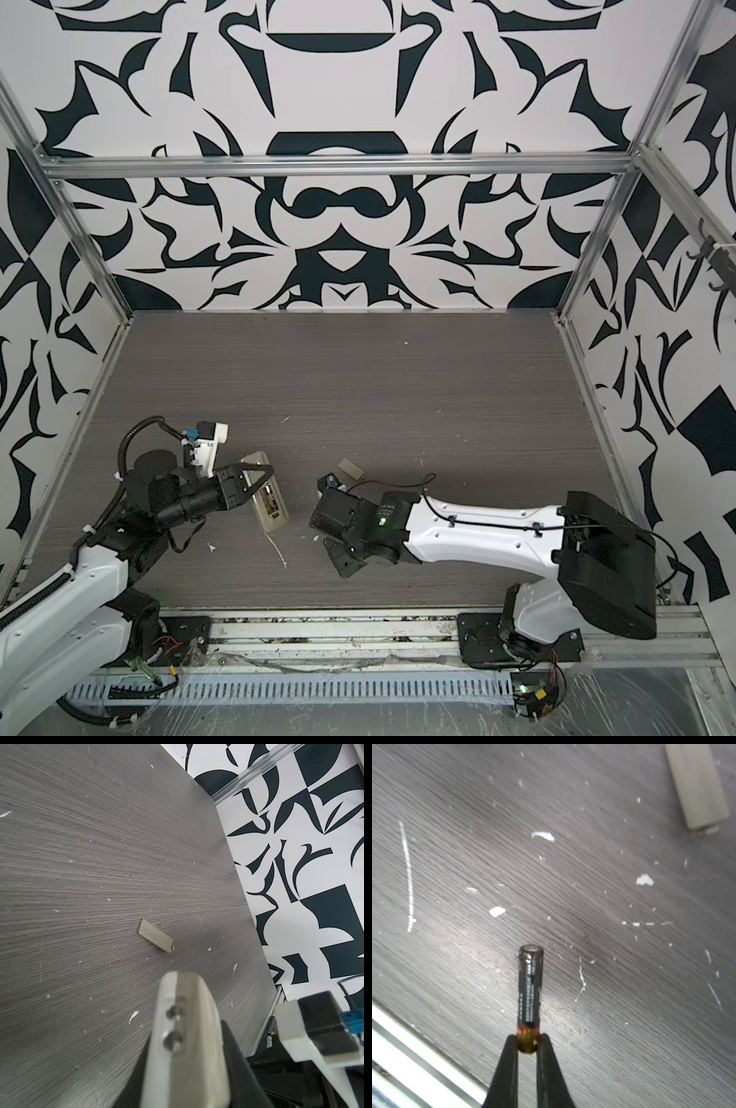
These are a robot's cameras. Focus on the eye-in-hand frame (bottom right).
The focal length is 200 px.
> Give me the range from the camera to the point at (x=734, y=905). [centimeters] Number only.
15
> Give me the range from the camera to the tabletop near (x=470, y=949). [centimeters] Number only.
15
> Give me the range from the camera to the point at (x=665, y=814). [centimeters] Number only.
15
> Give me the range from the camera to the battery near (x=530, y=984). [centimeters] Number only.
8
